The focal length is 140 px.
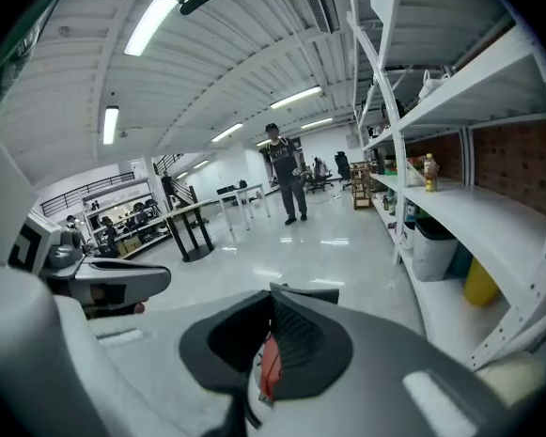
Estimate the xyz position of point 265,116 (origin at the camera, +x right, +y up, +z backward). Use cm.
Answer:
(-24.4, 340.9, -408.9)

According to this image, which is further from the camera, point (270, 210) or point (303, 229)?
point (270, 210)

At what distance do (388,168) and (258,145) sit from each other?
18.136 ft

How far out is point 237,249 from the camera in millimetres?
1958

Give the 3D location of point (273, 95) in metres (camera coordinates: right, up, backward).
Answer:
(0.030, 3.185, -2.970)

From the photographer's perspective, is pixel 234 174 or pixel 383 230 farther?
pixel 234 174

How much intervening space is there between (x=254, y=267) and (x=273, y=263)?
0.207 meters

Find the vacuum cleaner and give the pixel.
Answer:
[268, 369]

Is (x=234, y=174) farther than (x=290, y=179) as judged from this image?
Yes

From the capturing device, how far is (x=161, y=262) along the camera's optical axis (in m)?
2.047

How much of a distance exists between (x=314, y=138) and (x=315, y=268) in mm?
5686

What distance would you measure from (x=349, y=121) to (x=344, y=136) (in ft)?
2.331

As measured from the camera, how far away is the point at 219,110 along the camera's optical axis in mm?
3003

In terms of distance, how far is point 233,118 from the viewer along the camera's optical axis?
373.4 centimetres

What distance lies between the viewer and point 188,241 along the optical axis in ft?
9.248

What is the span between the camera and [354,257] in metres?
1.176

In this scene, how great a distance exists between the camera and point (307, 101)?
356.1 cm

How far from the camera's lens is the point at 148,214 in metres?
3.092
